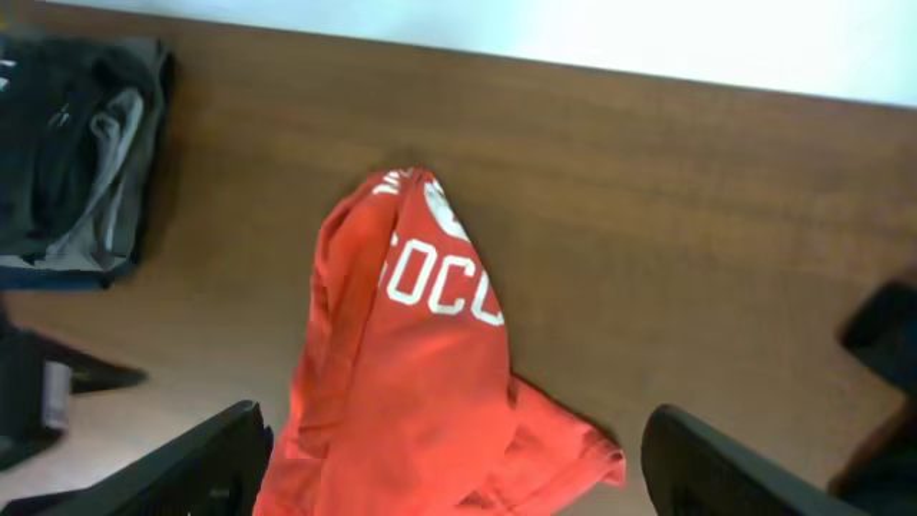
**Question:** From the jaws, how far left or right is the fabric at pixel (421, 435) in cm?
**Answer:** 2.7 centimetres left

**Question:** How far into the scene is the fabric at pixel (421, 435), counting from the camera in cm?
**Answer:** about 36.5 centimetres

